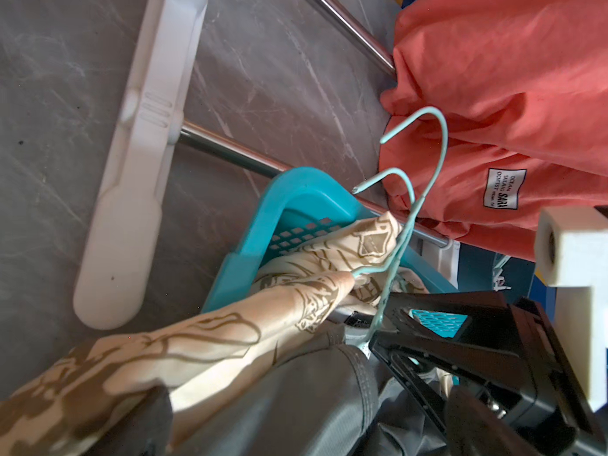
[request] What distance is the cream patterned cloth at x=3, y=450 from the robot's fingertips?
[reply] 7.7 cm
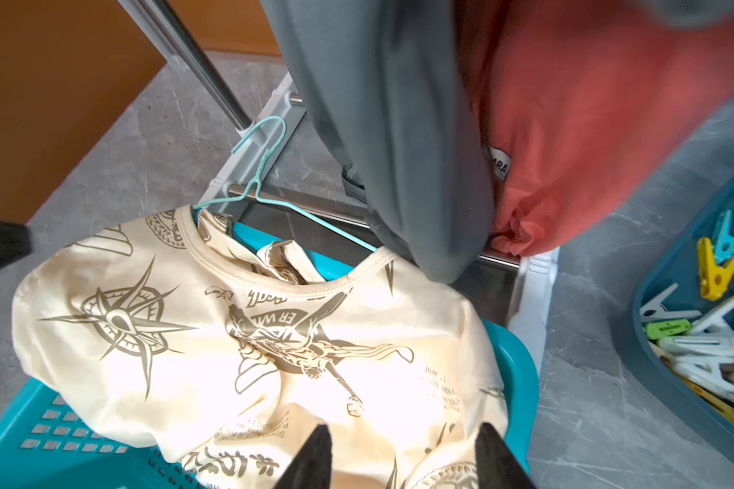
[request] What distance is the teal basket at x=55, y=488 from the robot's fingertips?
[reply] 35.6 cm
